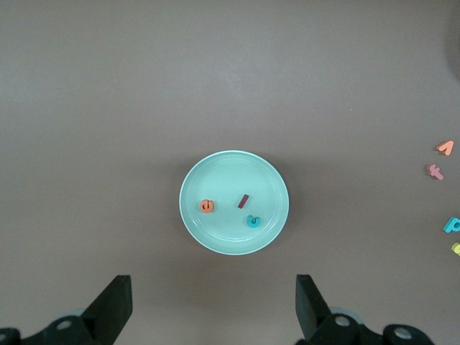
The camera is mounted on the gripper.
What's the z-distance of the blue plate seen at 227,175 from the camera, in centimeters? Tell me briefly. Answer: Along the camera's viewing axis, the blue plate seen at 227,175 is 51.2 centimeters out.
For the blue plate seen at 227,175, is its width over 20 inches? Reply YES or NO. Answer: NO
